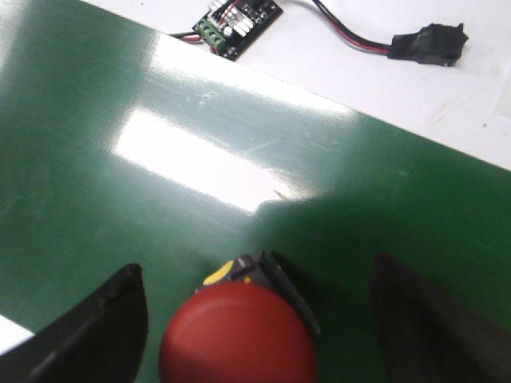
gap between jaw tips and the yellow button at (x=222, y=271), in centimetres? 2.2 cm
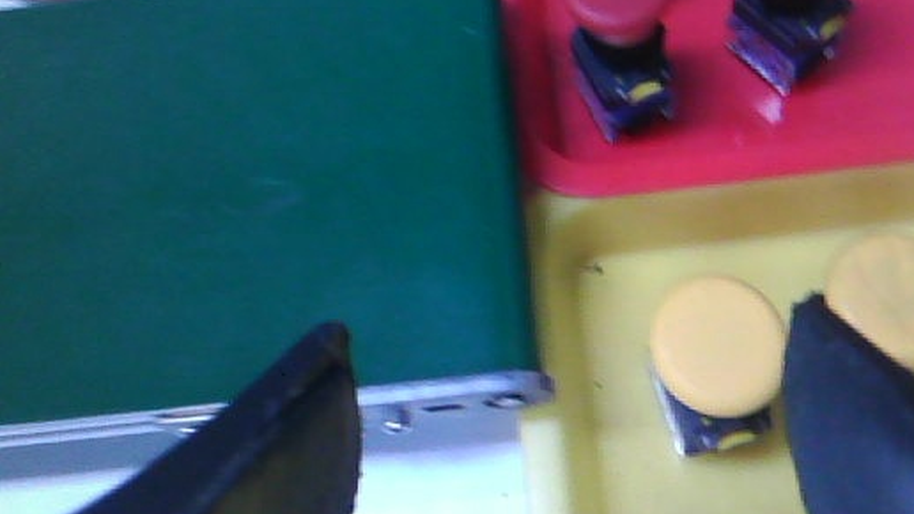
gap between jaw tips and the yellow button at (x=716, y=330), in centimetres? 13.4 cm
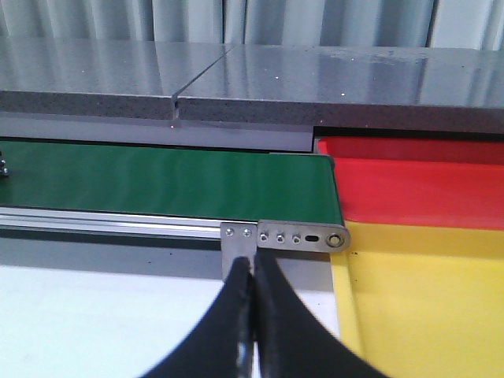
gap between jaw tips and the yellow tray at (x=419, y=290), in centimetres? 29.5 cm
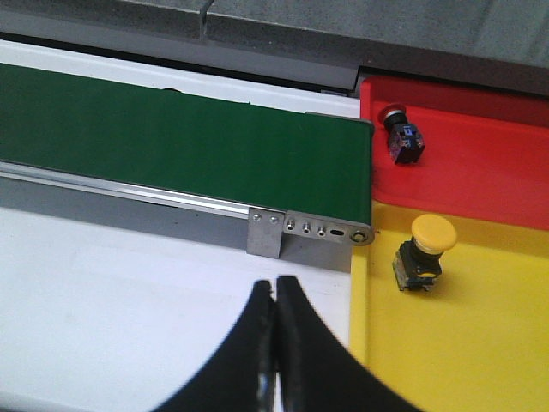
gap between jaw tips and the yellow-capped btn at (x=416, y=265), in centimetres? 29.3 cm
